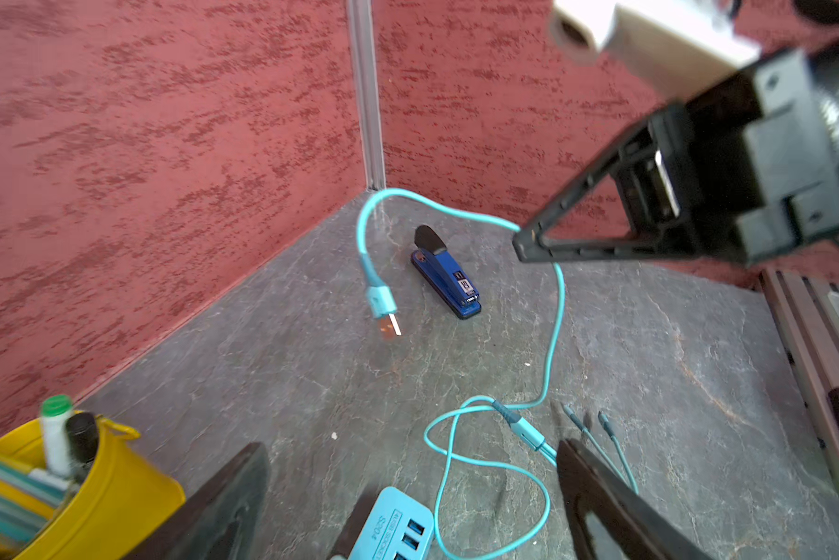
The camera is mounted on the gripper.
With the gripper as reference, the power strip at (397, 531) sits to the left.
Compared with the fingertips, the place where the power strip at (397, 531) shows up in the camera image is lower.
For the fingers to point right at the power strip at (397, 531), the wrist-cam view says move down.
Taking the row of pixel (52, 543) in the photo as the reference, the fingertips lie above it.
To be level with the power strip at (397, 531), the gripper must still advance 7 centimeters.
